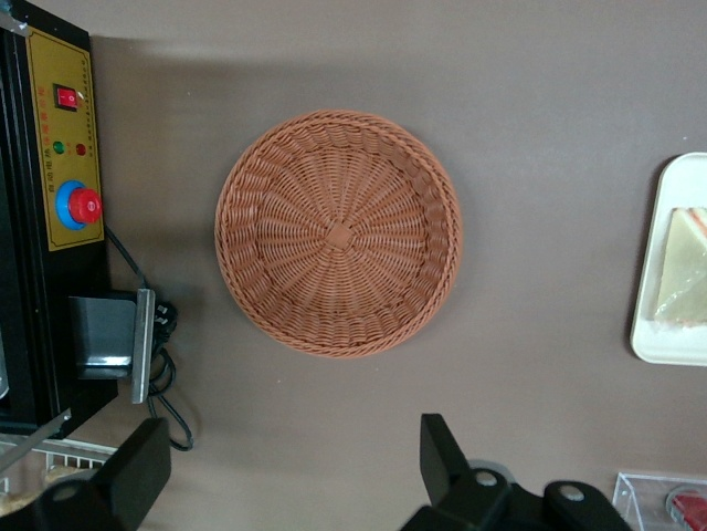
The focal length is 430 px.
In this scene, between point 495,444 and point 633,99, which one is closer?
point 633,99

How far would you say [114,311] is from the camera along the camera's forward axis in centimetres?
53.0

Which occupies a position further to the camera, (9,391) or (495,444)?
(495,444)

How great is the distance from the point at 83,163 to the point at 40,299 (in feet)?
0.560

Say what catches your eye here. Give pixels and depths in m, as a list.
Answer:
- round reddish-brown woven wicker basket (337,232): 0.545 m
- red button (90,206): 0.503 m

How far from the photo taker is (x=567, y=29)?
1.610 ft

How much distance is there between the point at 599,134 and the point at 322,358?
0.453 m

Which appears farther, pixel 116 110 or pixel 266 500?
pixel 266 500

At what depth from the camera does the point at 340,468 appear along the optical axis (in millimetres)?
633

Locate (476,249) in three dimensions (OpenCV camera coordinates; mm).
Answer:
(154, -28, 551)

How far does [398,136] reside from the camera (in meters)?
0.475

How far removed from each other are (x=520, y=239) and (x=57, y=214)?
1.810ft

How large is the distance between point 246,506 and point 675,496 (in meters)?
0.616

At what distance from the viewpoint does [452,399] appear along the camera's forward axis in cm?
59.7

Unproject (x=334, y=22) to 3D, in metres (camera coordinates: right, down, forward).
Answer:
(-0.027, -0.295, 0.507)

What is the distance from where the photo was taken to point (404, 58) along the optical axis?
509 millimetres

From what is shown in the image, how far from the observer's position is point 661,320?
0.549 meters

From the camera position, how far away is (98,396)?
1.907ft
